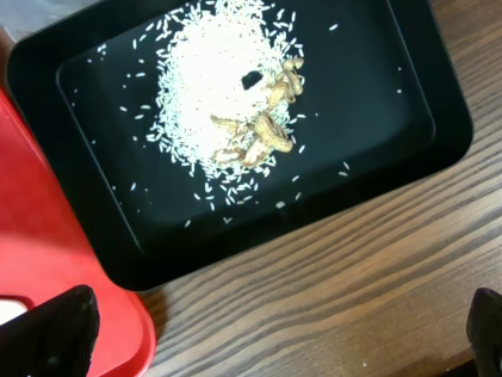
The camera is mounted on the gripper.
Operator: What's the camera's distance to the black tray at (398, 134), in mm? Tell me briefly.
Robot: 288 mm.
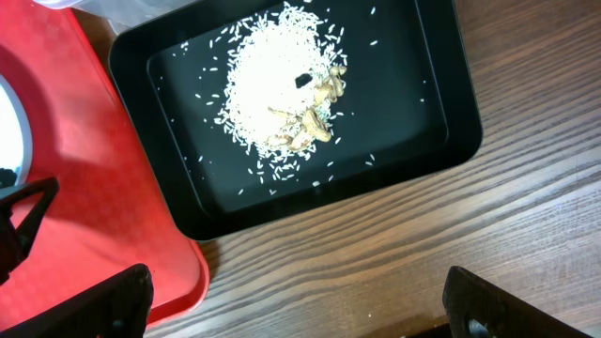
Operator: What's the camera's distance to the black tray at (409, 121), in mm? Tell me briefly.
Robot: 276 mm.
